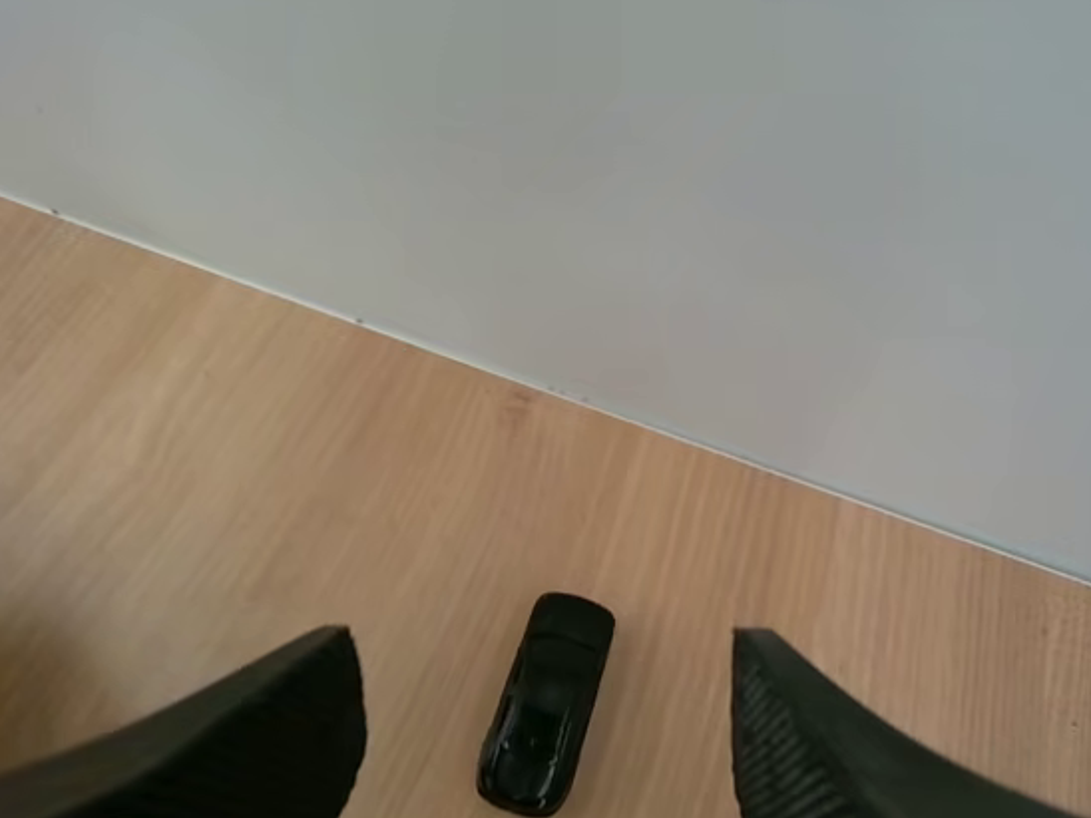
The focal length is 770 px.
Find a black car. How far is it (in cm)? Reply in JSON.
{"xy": [530, 757], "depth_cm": 21.9}
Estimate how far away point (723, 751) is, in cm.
24.5
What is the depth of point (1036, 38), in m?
0.148
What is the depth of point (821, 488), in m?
0.301
